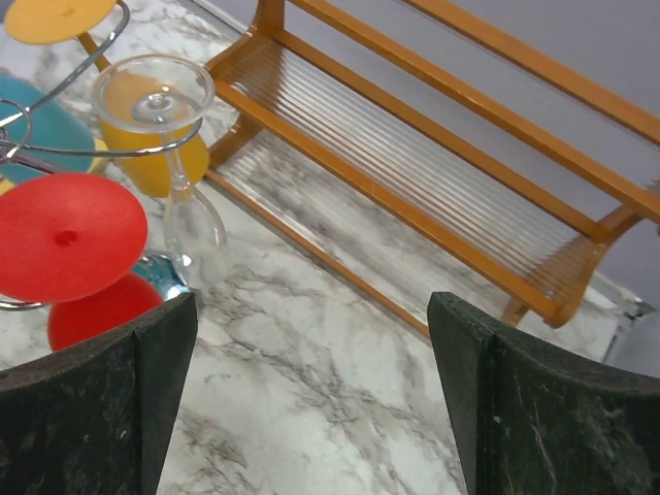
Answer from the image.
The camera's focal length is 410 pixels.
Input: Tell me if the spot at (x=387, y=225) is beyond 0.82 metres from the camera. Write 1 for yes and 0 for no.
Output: 0
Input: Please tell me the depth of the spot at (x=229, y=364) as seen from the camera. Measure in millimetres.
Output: About 502 millimetres
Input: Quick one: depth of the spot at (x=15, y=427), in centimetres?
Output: About 6.2 centimetres
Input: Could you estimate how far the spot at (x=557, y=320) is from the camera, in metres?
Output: About 0.403 metres
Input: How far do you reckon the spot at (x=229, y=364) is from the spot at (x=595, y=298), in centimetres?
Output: About 54.2 centimetres
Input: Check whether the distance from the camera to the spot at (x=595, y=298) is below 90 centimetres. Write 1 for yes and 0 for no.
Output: 1
